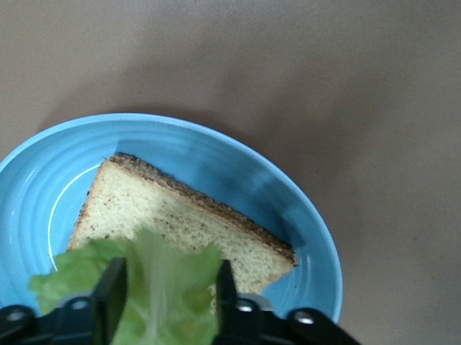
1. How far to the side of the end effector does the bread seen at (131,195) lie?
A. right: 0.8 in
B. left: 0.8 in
B
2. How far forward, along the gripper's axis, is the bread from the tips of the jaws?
0.5 in
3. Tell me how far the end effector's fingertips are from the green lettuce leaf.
0.8 in
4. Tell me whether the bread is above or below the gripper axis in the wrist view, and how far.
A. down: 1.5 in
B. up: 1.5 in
B
